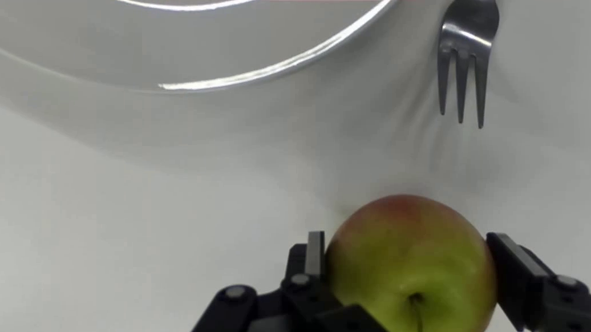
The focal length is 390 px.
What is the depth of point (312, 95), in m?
0.18
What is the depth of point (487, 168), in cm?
19.0
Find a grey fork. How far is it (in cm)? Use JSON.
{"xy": [469, 34], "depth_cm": 17.3}
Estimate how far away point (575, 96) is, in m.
0.19
